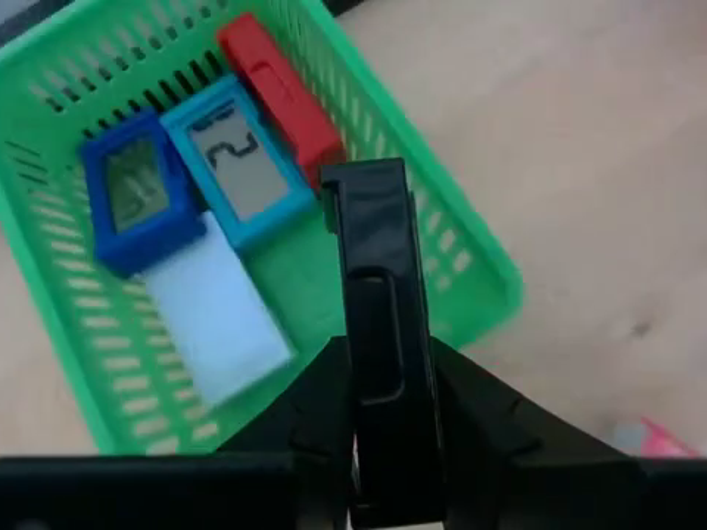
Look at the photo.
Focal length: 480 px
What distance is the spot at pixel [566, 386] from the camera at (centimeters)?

16.1

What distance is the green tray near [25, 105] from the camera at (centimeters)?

15.6

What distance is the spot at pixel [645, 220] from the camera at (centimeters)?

17.0

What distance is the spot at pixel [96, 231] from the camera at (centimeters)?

15.9

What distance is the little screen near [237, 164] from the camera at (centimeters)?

16.9

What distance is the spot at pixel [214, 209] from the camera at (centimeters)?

16.6

